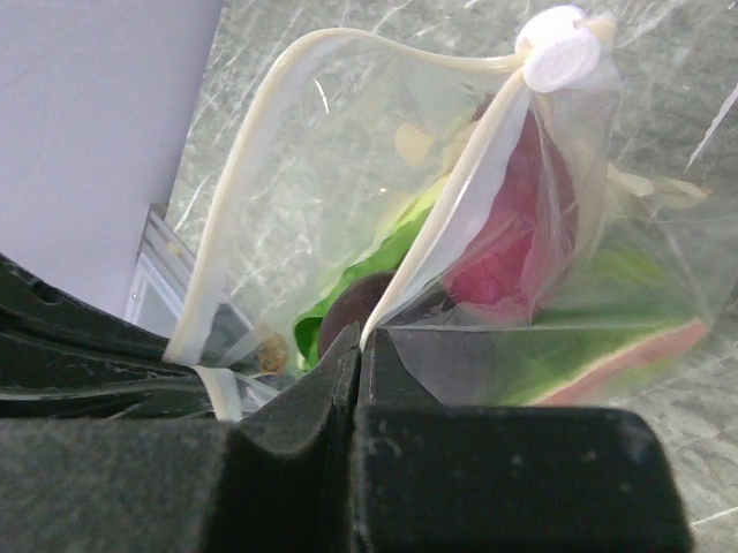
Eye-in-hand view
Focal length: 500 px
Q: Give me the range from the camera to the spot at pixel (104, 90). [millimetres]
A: 559
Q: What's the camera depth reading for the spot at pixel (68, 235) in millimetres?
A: 634
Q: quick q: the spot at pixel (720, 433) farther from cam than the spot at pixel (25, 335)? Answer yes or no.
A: yes
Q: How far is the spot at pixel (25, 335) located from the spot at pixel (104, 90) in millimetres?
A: 505
